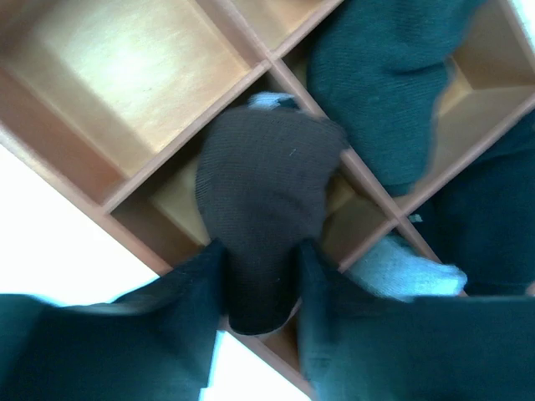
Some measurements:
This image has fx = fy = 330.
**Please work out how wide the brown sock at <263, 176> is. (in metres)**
0.048 metres

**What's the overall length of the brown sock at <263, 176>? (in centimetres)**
7.0 centimetres

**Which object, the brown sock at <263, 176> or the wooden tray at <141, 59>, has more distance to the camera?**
the wooden tray

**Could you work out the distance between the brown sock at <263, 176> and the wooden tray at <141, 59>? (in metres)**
0.085 metres

